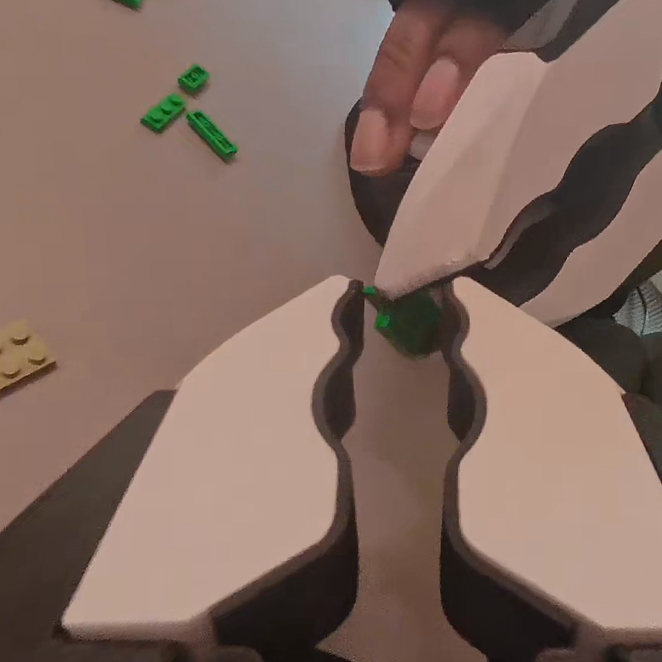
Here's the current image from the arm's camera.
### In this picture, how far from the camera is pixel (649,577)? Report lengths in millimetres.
64

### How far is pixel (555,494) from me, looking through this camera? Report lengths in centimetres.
7.4

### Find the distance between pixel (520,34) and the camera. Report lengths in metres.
0.124

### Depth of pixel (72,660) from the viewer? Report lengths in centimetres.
6.3

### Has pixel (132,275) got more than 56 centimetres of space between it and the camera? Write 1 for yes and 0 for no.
0

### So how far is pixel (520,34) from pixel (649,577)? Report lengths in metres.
0.106

